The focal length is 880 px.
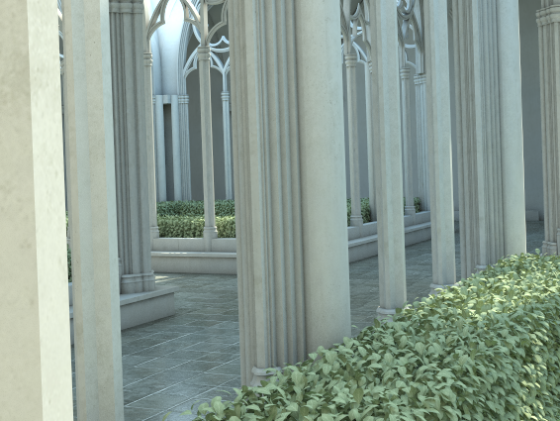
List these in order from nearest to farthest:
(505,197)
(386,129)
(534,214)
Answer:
(386,129) < (505,197) < (534,214)

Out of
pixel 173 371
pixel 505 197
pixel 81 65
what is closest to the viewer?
pixel 81 65

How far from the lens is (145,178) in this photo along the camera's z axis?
1097 centimetres

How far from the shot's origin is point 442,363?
4.18 metres

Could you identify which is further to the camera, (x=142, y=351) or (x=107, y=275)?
(x=142, y=351)

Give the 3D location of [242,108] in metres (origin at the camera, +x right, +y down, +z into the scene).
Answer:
(-0.20, -0.55, 4.70)

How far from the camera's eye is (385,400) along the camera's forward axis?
3.49m

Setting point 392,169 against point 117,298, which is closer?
point 117,298

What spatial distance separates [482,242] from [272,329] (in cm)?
457

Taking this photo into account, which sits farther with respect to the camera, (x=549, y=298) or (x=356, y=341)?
(x=549, y=298)

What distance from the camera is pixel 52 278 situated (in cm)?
68

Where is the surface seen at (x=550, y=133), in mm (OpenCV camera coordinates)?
(4028, -1149, 12982)

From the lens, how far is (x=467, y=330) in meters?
4.73

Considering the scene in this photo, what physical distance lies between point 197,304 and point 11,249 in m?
11.6

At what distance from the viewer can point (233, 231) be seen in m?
16.1

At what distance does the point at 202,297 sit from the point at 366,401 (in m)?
9.19

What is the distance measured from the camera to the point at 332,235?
4.70 meters

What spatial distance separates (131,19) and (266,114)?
674 cm

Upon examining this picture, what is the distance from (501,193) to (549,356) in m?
3.26

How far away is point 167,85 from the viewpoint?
2650 cm

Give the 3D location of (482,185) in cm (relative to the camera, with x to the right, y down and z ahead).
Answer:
(201, -25, 869)

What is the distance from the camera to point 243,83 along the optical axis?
15.4 ft

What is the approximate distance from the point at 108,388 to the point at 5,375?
9.29ft
